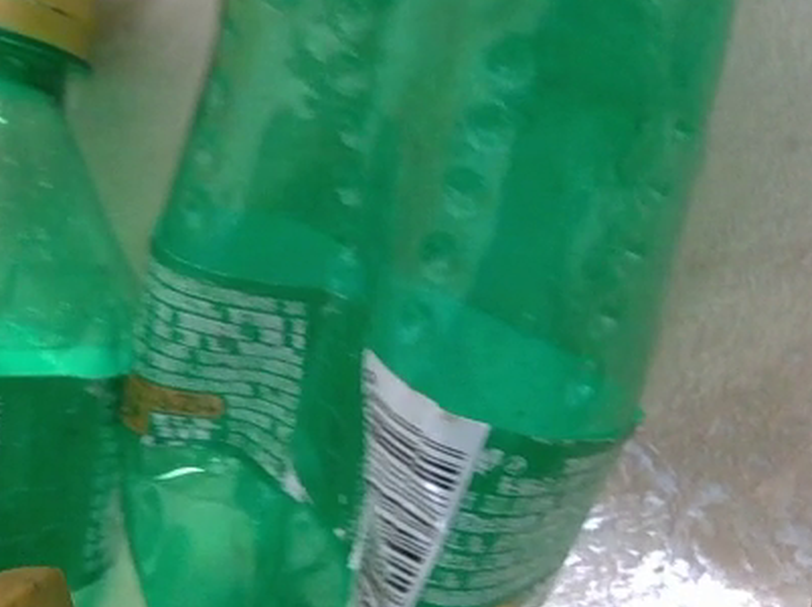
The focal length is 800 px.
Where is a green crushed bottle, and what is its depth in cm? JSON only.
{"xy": [414, 245], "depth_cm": 7.9}
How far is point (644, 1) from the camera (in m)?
0.069
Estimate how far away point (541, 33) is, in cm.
6.9
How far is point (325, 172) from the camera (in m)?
0.085
